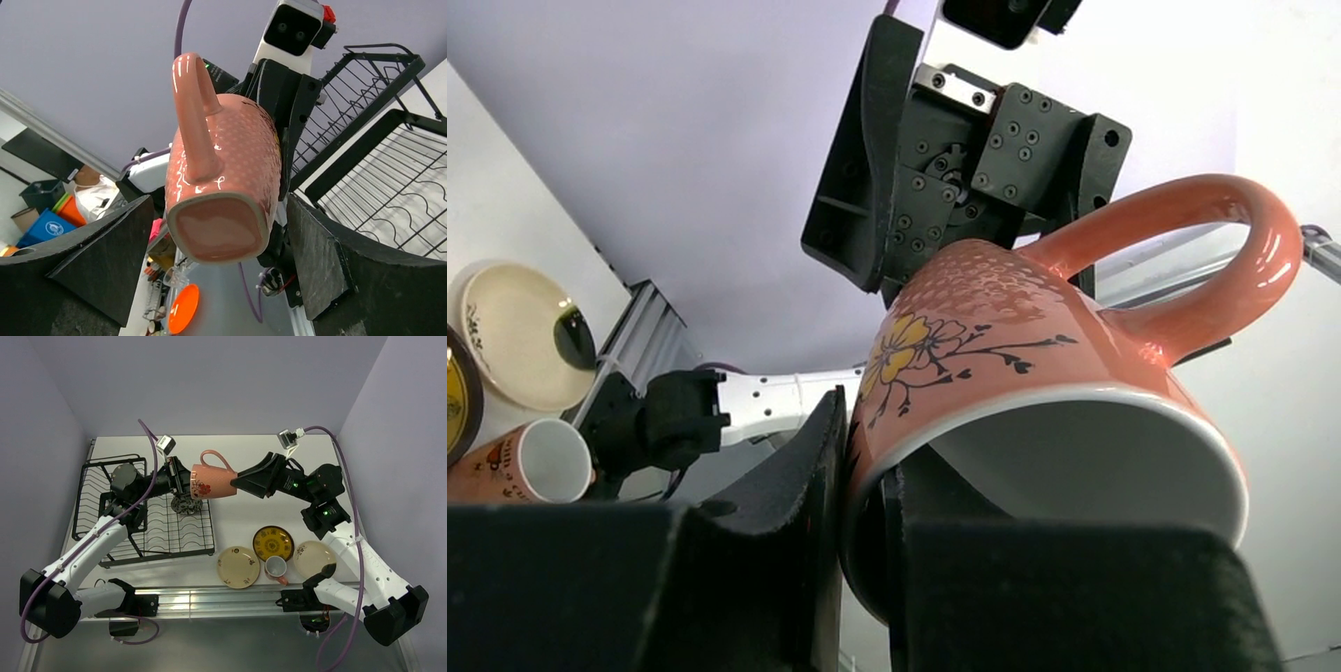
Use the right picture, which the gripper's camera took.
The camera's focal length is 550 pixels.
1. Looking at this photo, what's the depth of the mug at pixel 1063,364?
Roughly 0.095 metres
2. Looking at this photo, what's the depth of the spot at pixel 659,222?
Roughly 0.736 metres
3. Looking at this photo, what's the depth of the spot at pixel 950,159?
Roughly 0.252 metres
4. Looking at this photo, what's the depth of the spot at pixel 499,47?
Roughly 0.599 metres
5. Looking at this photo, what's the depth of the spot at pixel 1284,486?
Roughly 1.255 metres
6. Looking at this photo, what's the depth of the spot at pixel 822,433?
Roughly 0.110 metres
